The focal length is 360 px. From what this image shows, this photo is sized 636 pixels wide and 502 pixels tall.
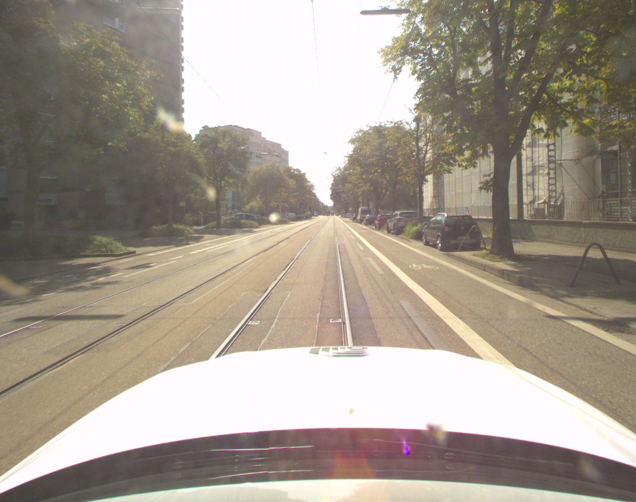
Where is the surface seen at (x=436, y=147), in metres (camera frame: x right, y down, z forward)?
(7.49, -6.45, 21.62)

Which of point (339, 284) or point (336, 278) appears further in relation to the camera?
point (336, 278)

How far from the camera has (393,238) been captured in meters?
20.6

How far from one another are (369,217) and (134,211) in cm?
2777

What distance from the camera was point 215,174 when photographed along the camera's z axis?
119ft

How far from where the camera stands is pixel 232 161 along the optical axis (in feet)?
117

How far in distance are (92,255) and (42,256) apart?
1581 mm

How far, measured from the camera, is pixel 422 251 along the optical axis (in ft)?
46.1

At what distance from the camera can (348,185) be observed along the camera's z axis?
203 ft

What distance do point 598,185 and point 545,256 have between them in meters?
13.1

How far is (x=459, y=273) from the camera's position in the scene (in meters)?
8.99

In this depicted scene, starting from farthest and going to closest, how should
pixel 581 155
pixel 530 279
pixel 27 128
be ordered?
pixel 581 155 > pixel 27 128 > pixel 530 279

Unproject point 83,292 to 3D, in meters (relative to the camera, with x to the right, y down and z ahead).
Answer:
(-4.72, 0.79, 7.60)

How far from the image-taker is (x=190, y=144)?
24767mm

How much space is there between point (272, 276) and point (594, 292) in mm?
6720

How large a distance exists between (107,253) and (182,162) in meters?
10.5

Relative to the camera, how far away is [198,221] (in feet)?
142

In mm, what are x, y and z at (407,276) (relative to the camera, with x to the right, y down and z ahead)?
(2191, 573, 8621)

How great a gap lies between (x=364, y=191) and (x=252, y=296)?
45.6 meters

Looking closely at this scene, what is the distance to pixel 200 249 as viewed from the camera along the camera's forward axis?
16456 millimetres

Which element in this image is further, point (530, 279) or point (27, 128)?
point (27, 128)

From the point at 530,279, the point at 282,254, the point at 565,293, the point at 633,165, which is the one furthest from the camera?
the point at 633,165

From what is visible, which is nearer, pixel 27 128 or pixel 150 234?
pixel 27 128
